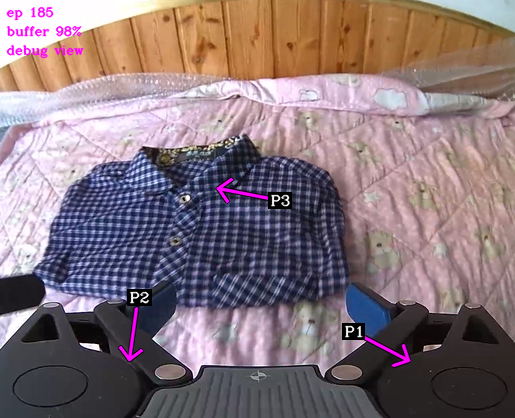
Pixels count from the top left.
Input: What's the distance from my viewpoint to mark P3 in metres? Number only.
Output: 0.414
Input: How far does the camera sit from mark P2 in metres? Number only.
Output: 0.065
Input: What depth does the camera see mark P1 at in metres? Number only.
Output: 0.058
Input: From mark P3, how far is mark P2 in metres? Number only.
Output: 0.356
